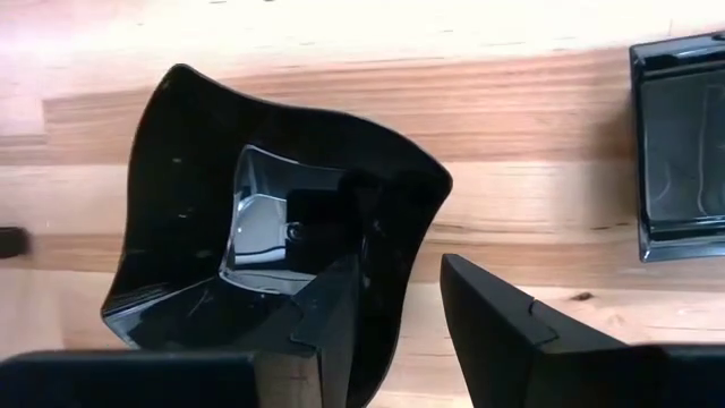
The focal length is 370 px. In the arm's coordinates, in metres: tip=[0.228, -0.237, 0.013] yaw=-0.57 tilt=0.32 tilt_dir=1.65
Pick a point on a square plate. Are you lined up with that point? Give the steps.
Square plate: pixel (680, 147)
Where the gripper would land: (406, 251)
Gap right in the image ≈ 0.082 m
Gap up in the image ≈ 0.036 m
Image right, in the arm's axes = (cos(yaw), sin(yaw)) = (cos(-0.57), sin(-0.57)) = (0.842, -0.540)
Image up, in the arm's axes = (-sin(yaw), cos(yaw)) = (0.540, 0.842)
Move = gap right * image right + gap up * image up = 0.082 * (0.842, -0.540) + 0.036 * (0.540, 0.842) = (0.088, -0.014) m
Goal = tip + move = (0.228, -0.237) + (0.088, -0.014) = (0.316, -0.251) m
Length of the move = sqrt(0.088^2 + (-0.014)^2) = 0.089 m
Lined up (within 0.02 m)? 0.089 >= 0.02, so no
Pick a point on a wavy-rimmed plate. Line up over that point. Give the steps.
Wavy-rimmed plate: pixel (216, 217)
Where the gripper would land: (406, 251)
Gap right in the image ≈ -0.070 m
Gap up in the image ≈ 0.011 m
Image right, in the arm's axes = (cos(yaw), sin(yaw)) = (cos(-0.57), sin(-0.57)) = (0.842, -0.540)
Image up, in the arm's axes = (-sin(yaw), cos(yaw)) = (0.540, 0.842)
Move = gap right * image right + gap up * image up = -0.070 * (0.842, -0.540) + 0.011 * (0.540, 0.842) = (-0.053, 0.047) m
Goal = tip + move = (0.228, -0.237) + (-0.053, 0.047) = (0.175, -0.190) m
Length of the move = sqrt((-0.053)^2 + 0.047^2) = 0.071 m
Lined up before the move (within 0.02 m)? 0.071 >= 0.02, so no
